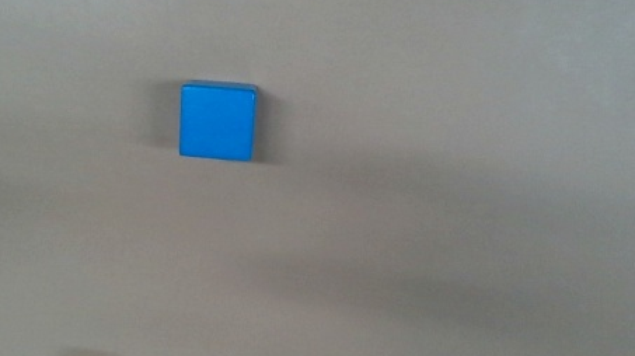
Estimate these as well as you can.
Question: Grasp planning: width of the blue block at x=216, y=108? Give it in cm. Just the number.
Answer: 5.0

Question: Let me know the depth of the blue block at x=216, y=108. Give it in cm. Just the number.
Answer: 36.9

